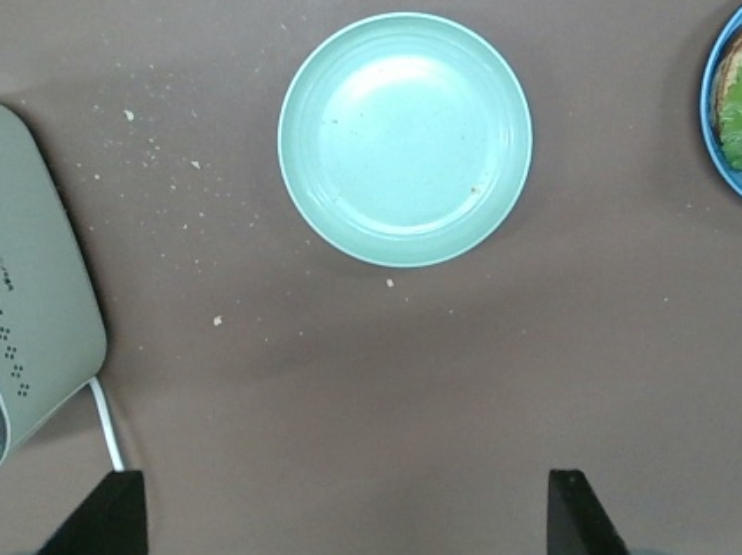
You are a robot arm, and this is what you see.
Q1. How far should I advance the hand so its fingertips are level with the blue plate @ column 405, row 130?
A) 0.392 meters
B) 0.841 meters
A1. A) 0.392 meters

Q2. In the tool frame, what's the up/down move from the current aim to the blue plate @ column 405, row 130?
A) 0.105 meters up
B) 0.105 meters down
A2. A) 0.105 meters up

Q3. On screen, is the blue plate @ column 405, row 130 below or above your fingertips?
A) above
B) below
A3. A) above

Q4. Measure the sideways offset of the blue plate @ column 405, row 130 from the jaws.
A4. 0.020 meters to the right

